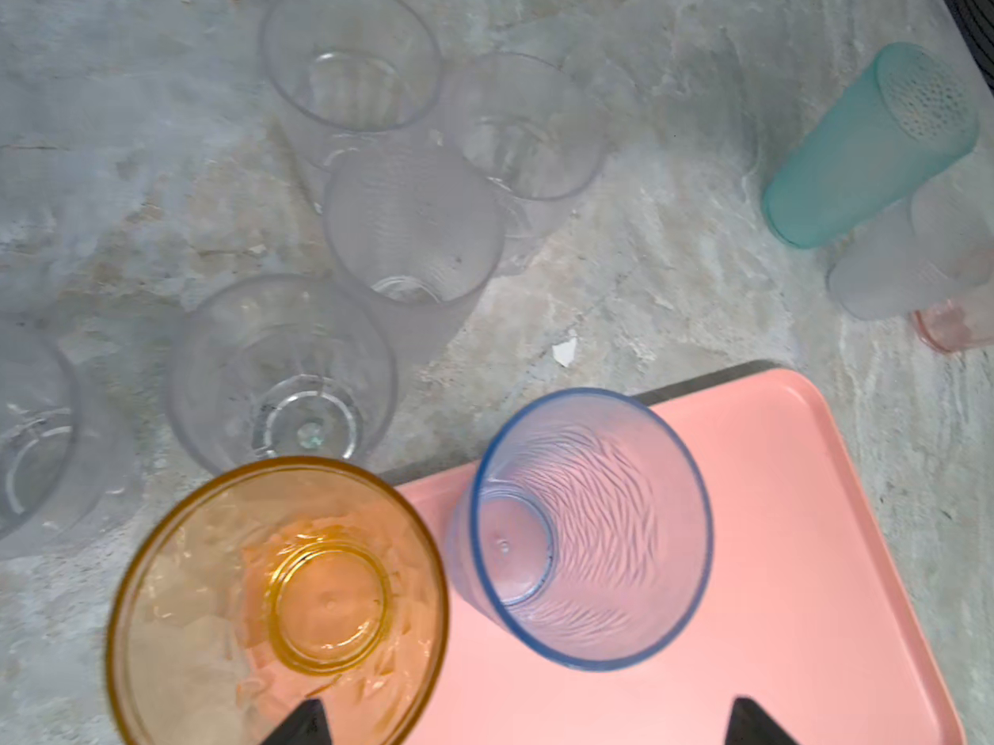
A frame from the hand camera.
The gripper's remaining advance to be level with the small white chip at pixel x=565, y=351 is two hundred sixty-two millimetres.
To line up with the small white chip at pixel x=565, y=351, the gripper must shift right.
